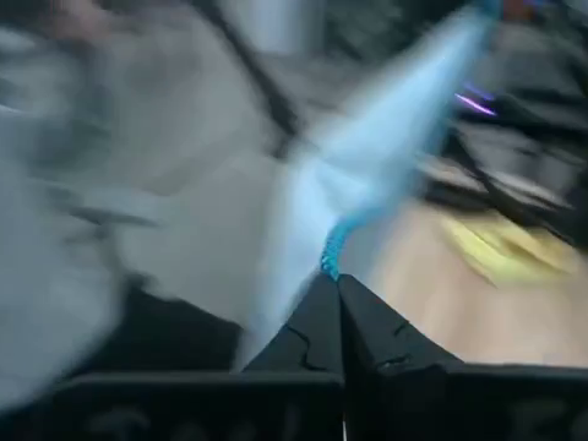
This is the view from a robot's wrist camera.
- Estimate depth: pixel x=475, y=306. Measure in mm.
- ~561 millimeters
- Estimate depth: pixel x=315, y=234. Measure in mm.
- ~139 millimeters
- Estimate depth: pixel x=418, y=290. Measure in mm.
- ~584 millimeters
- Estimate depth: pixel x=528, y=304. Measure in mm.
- ~565 millimeters
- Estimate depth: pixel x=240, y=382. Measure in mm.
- ~34 millimeters
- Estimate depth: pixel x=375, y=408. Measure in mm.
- ~68 millimeters
